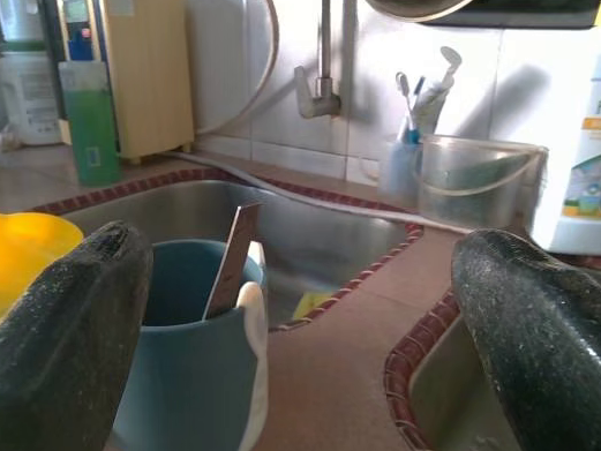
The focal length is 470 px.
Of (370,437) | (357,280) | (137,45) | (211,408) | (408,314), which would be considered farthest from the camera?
(137,45)

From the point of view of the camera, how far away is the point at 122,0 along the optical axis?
0.652m

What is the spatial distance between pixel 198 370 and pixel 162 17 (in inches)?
26.92

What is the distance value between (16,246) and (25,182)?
427mm

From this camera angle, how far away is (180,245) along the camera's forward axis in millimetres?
239

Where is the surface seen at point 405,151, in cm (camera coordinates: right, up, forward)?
(12.3, 8.7, 55.1)

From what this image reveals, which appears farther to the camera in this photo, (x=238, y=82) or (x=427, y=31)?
(x=238, y=82)

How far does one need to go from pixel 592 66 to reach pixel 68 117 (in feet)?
1.981

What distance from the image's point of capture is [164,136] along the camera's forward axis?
763mm

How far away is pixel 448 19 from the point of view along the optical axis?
52.8cm

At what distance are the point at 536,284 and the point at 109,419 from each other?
0.233 ft

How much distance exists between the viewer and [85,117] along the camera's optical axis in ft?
2.013

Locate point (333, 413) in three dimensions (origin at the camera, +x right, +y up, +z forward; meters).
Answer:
(0.018, -0.103, 0.257)

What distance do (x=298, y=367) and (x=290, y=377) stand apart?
0.037 ft

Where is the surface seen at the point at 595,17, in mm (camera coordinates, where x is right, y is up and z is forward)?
(276, 195, 445)

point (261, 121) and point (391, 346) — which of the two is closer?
point (391, 346)

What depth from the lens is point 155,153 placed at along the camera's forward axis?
78.2 cm

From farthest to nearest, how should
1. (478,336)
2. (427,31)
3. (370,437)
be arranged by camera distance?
(427,31) > (370,437) > (478,336)

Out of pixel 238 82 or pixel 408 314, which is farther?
pixel 238 82

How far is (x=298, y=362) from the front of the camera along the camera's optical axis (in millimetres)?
297

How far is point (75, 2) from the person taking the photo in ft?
2.218

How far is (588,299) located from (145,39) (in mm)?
750

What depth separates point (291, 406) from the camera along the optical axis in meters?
0.260
